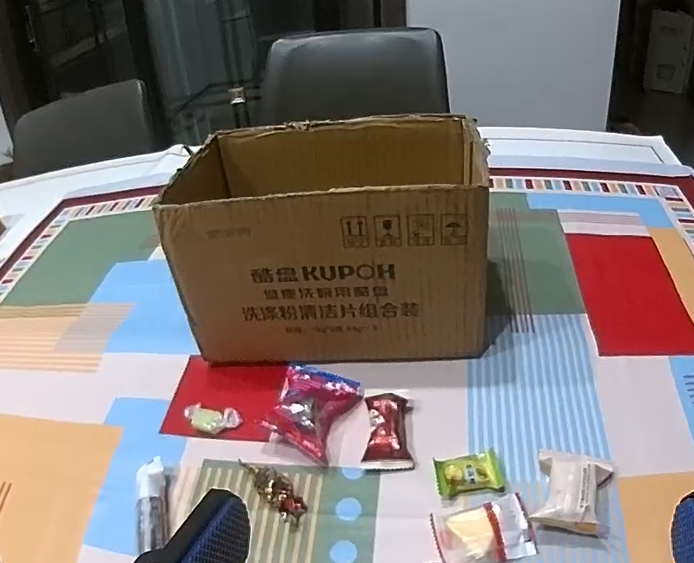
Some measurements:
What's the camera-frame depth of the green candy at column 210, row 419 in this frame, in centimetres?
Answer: 38.8 centimetres
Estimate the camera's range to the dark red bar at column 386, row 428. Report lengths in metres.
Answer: 0.347 metres
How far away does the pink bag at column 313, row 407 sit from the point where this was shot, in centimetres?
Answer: 36.3 centimetres
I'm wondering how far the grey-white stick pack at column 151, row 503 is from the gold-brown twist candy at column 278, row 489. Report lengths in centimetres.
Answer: 9.3 centimetres
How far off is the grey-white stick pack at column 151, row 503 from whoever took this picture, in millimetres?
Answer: 329 millimetres
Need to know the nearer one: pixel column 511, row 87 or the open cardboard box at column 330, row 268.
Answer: the open cardboard box at column 330, row 268
